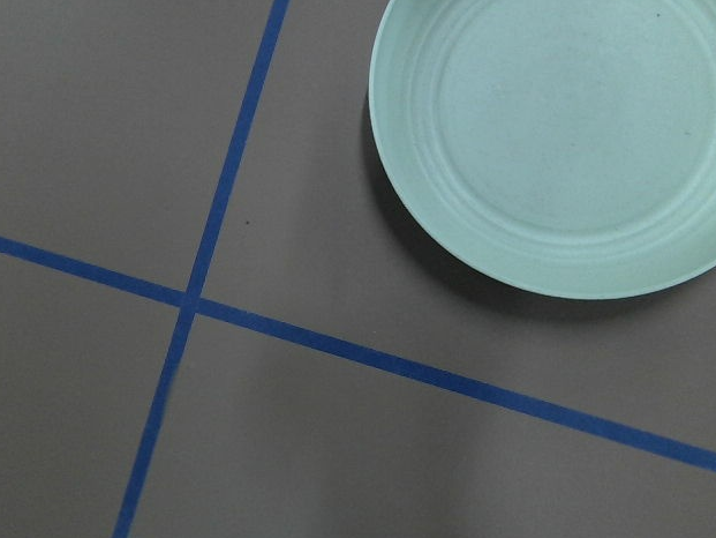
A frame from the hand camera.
### Depth to the point at x=331, y=431, please. Answer in cm.
around 31.5 cm

### the camera and the point at x=593, y=67 less than 20 cm apart? True or false?
false

### How far back from the lens is the point at x=120, y=47? Answer in cm.
around 34.8 cm

### Looking at this photo, what's the depth of the point at x=216, y=204? Answer in cm.
around 33.3 cm

